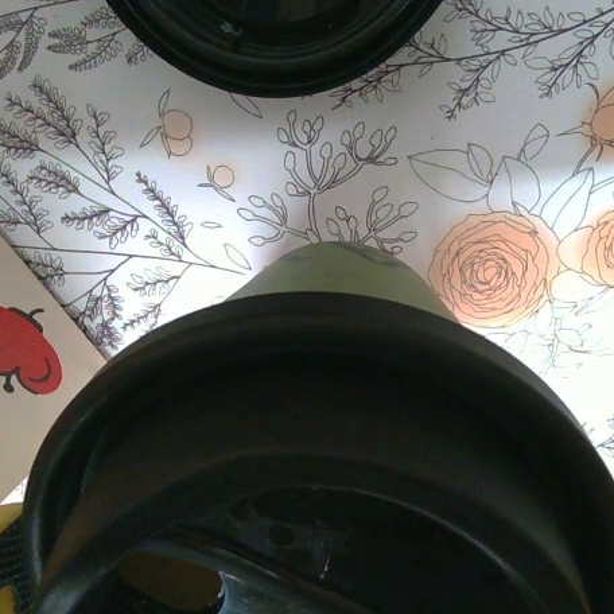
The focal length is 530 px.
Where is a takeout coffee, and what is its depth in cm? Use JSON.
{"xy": [329, 445], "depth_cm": 5.5}
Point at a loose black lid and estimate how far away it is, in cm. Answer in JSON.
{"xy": [276, 35], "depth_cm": 12.9}
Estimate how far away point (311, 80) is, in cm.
12.5
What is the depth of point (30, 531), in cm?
8.0
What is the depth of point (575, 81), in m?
0.145
